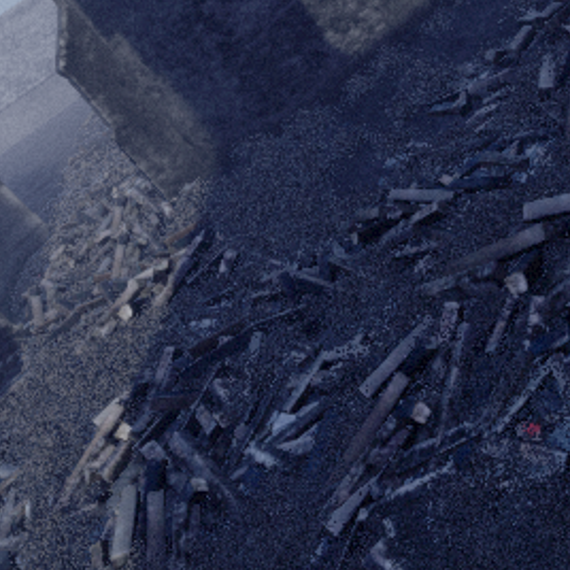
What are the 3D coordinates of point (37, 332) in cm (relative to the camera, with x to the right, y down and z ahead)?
(-483, 85, 1538)

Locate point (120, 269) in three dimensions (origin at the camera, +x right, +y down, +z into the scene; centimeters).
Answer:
(-330, -42, 1531)

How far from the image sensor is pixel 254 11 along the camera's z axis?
49.5 feet

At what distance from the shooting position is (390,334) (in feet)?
24.9

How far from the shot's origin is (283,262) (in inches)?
416

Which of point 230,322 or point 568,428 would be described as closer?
point 568,428

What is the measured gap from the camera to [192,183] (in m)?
17.8

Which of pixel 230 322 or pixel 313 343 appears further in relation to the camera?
pixel 230 322

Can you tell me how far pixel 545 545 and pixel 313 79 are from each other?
13.1m

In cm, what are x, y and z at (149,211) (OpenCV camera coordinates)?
(-323, -192, 1799)

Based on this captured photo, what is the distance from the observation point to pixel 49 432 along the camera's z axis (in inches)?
448

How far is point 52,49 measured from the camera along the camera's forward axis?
2489 inches

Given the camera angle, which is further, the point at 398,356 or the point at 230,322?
the point at 230,322

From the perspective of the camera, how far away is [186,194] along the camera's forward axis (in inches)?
660

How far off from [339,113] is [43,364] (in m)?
7.78

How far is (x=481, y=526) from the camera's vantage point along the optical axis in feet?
17.2

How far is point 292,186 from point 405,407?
748 cm

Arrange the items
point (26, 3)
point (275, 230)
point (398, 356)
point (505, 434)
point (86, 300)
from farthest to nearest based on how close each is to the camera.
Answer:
1. point (26, 3)
2. point (86, 300)
3. point (275, 230)
4. point (398, 356)
5. point (505, 434)

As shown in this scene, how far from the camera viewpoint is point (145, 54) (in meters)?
16.4

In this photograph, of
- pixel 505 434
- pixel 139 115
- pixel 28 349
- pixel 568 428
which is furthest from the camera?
pixel 139 115

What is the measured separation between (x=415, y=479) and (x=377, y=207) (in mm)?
4207

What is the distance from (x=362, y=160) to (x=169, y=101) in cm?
663

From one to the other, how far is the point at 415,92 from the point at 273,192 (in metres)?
3.55
